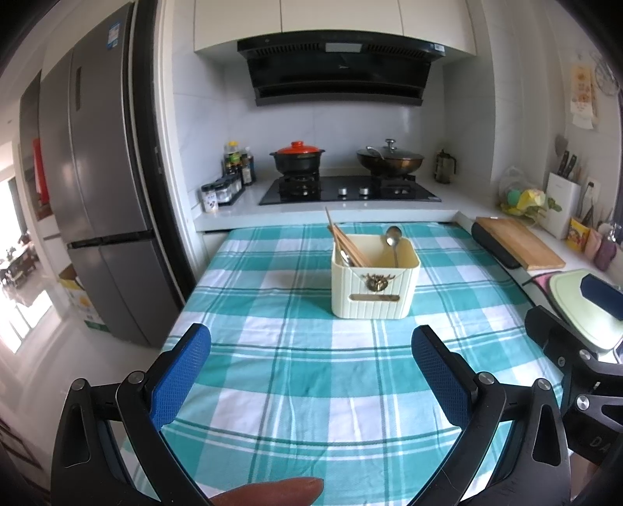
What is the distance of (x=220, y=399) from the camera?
32.1 cm

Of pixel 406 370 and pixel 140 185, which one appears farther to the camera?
pixel 140 185

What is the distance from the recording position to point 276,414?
0.996 ft

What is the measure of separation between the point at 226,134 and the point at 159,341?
1.27 metres

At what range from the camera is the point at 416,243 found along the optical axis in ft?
2.33

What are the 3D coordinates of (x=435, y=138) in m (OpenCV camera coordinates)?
(0.745, -0.709, 1.161)

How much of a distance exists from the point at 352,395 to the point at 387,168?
2.917ft

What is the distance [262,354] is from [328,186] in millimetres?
887

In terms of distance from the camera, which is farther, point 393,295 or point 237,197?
point 237,197

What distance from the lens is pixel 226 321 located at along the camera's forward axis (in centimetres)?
47.7

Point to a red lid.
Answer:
(297, 149)

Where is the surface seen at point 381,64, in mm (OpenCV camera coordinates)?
(342, -922, 834)

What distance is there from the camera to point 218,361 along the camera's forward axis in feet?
1.27

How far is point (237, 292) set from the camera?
56.0 centimetres

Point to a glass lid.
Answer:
(397,153)

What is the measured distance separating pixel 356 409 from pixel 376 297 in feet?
0.68

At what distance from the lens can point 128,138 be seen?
0.61m

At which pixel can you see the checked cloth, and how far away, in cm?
(280, 382), 35.5 cm

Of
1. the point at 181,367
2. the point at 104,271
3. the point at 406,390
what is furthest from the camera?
the point at 104,271

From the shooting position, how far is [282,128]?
118.6 centimetres
